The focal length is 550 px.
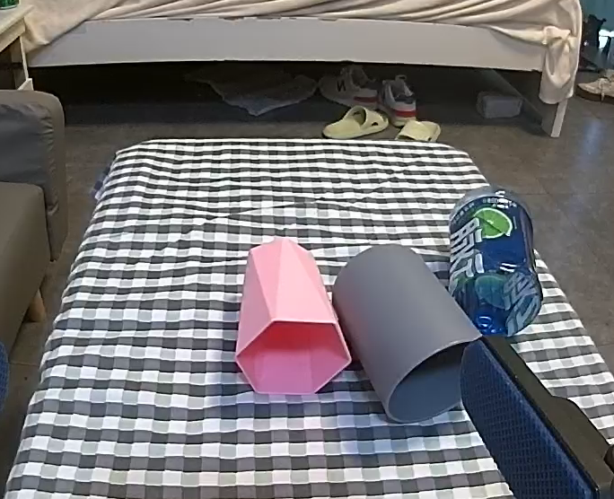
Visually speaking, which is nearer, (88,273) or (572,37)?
(88,273)

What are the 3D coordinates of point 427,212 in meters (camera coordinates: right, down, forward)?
(0.115, -0.034, 0.518)

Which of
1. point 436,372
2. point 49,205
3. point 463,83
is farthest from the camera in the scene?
point 463,83

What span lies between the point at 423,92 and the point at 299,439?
191.2 centimetres

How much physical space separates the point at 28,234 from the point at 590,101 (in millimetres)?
2350

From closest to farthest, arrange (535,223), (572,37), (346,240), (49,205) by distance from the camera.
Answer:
1. (346,240)
2. (49,205)
3. (535,223)
4. (572,37)

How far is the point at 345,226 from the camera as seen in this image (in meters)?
0.49

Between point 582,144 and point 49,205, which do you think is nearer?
point 49,205

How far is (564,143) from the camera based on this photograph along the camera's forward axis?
1.86m

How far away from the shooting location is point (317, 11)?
154.2 centimetres

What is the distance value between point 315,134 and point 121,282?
1.42 metres

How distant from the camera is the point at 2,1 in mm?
1242

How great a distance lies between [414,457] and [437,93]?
76.49 inches

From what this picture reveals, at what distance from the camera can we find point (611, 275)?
1.27m

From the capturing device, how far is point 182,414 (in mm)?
320

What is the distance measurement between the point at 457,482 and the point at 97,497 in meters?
0.20

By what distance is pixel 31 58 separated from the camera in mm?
1476

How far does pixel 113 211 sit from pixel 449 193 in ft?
1.08

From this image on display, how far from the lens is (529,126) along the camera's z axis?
1942 millimetres

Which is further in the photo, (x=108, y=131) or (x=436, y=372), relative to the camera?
(x=108, y=131)

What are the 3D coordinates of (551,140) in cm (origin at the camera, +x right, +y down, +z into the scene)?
(91.3, -37.2, 187.0)

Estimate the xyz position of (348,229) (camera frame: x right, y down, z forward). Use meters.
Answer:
(0.037, -0.017, 0.486)

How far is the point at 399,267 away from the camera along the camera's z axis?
347mm
